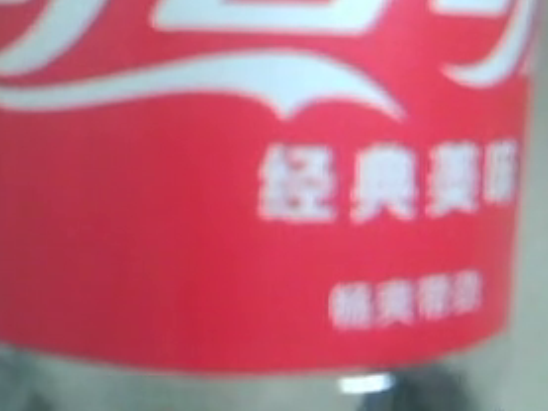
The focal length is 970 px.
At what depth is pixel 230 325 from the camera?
0.07 metres

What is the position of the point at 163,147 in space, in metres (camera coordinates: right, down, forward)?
(-0.008, -0.004, 0.065)

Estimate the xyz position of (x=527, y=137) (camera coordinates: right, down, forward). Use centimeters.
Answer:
(3.6, -1.0, 14.2)

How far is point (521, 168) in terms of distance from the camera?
14.2 cm

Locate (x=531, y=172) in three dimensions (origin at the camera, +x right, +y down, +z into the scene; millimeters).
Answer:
(37, -5, 143)

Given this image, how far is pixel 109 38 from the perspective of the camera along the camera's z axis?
64 mm

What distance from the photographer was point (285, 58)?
2.58 inches

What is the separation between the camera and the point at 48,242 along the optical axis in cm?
6.8

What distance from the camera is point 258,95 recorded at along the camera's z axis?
0.07 metres

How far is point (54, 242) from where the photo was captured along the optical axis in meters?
0.07

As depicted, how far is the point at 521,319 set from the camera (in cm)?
14.8

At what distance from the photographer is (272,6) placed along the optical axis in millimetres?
65
